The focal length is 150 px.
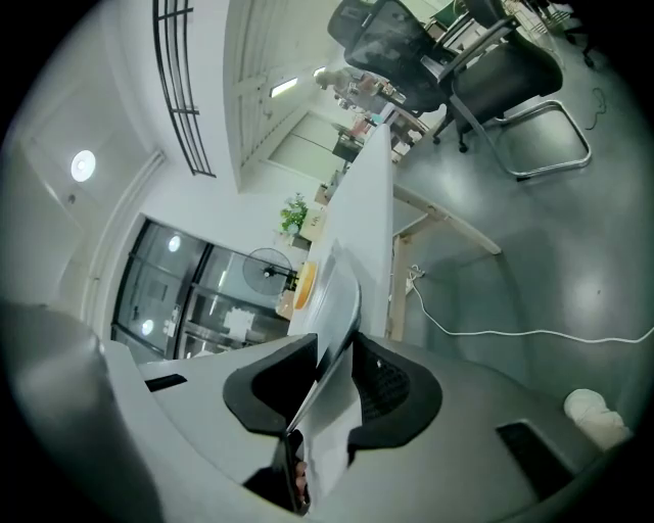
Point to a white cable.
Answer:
[492,332]

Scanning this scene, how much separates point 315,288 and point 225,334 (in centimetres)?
315.7

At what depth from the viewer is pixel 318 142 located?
4.031 m

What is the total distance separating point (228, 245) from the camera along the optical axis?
101.00 inches

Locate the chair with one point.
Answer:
(410,42)

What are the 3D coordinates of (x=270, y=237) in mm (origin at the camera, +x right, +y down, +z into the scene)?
(-1279, -464, 2891)

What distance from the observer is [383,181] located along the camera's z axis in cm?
21.0

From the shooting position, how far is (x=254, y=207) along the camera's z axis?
9.448ft

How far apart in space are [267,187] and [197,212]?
154.9cm

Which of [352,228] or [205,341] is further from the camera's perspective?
[205,341]

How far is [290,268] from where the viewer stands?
2906mm

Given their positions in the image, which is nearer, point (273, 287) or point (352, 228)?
point (352, 228)

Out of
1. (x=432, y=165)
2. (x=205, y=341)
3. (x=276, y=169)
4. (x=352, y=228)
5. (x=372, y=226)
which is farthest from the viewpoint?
(x=276, y=169)

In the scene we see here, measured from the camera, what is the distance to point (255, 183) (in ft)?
9.791

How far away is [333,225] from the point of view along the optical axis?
1.374 ft

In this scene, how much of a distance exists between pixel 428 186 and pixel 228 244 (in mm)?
3157

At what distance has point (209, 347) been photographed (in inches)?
86.97

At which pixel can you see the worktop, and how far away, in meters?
(368, 205), 0.235 meters

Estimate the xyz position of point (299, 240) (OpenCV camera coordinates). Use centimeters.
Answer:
(-61.1, -35.4, 261.9)

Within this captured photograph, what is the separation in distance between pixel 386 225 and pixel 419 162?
1640 mm
